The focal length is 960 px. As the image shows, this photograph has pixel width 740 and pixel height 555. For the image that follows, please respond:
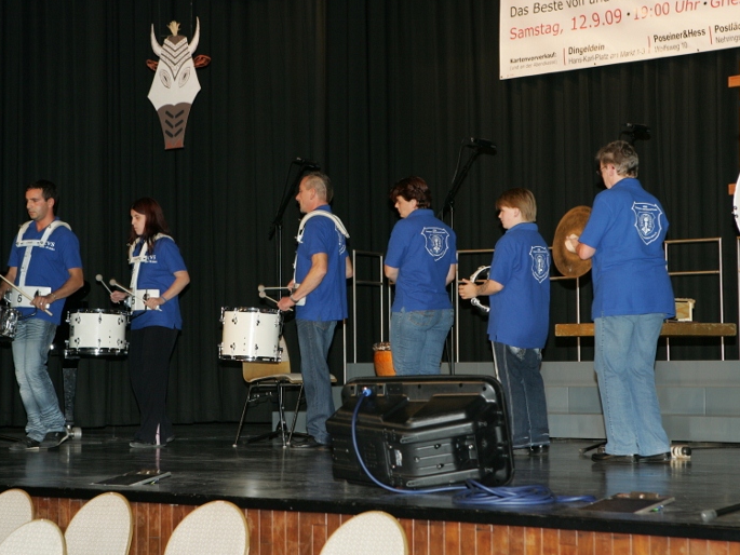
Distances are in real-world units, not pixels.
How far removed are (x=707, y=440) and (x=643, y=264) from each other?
1.98 metres

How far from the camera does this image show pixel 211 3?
9.13 meters

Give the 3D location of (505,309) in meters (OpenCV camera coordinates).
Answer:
(0.78, 0.18, 5.57)

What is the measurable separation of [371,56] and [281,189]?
162cm

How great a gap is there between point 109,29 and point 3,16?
943mm

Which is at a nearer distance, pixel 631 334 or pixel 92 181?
pixel 631 334

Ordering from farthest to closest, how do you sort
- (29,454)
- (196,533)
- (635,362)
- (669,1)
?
(669,1), (29,454), (635,362), (196,533)

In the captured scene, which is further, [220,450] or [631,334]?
[220,450]

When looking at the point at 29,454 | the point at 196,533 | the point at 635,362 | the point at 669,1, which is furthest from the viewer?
the point at 669,1

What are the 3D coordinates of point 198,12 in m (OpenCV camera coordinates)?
(-1.63, -2.51, 9.11)

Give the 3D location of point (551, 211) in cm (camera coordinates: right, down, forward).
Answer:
(159, -58, 846)

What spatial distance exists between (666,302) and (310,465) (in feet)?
6.67

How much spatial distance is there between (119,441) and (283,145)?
3.17 metres

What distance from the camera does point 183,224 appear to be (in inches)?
355

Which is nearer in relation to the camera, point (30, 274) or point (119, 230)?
point (30, 274)

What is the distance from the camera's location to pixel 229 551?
2728 mm

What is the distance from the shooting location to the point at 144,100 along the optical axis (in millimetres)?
9034

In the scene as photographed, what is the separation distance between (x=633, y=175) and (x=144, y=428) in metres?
3.57

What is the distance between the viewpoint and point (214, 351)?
8871 mm

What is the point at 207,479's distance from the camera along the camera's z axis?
451cm

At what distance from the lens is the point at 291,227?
8.69 metres

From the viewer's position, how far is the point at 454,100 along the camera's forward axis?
9.00m

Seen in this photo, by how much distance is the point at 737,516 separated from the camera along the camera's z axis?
3.17 metres
